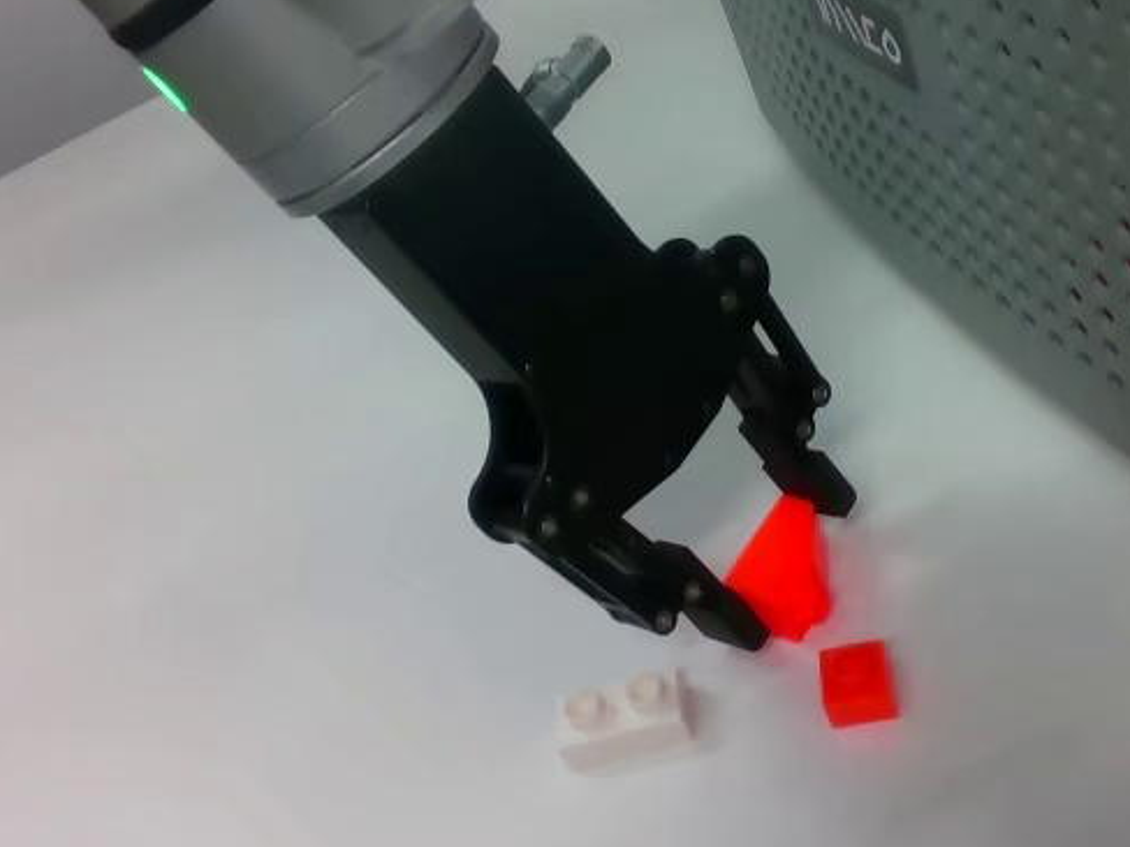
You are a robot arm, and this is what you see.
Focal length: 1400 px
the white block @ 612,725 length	3.3 cm
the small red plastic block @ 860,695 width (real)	1.6 cm
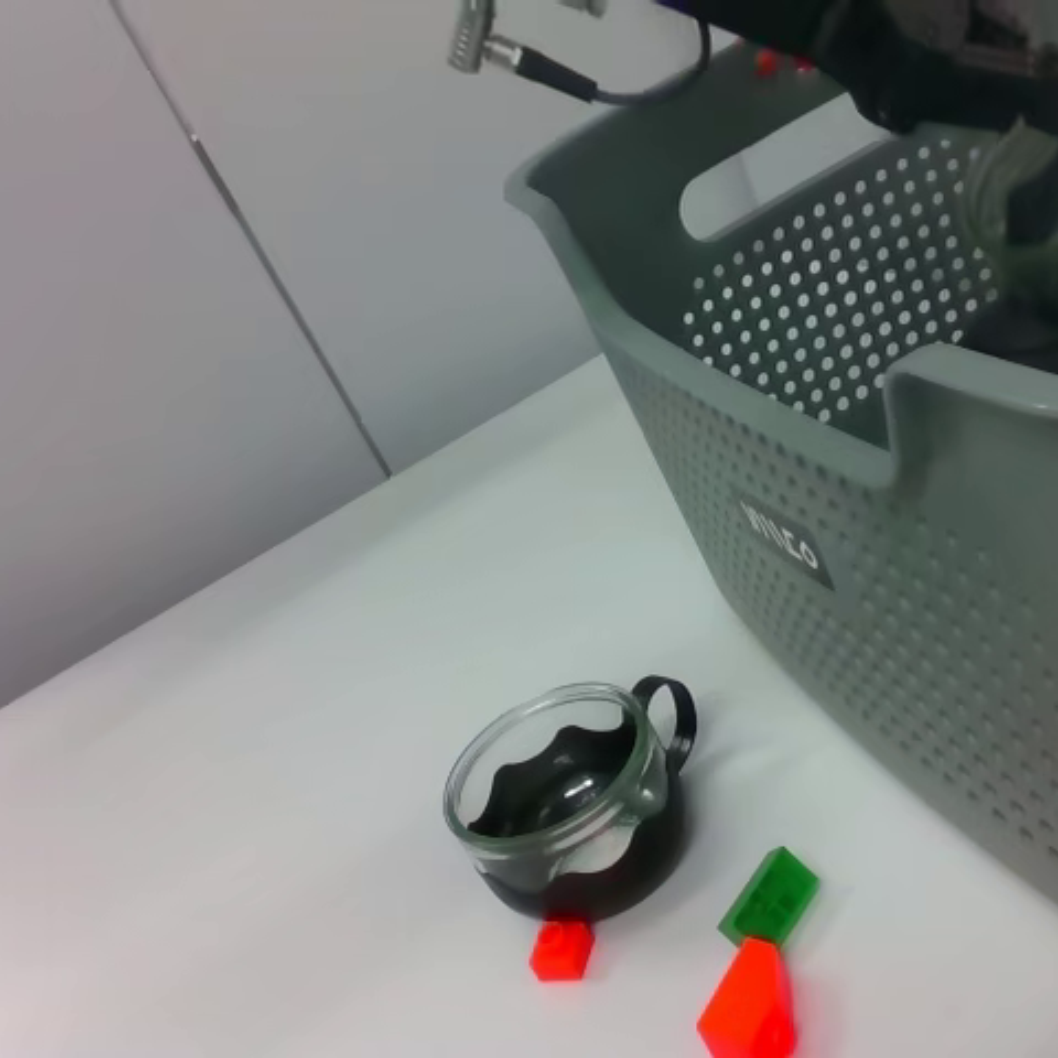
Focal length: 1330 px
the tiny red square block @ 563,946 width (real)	1.7 cm
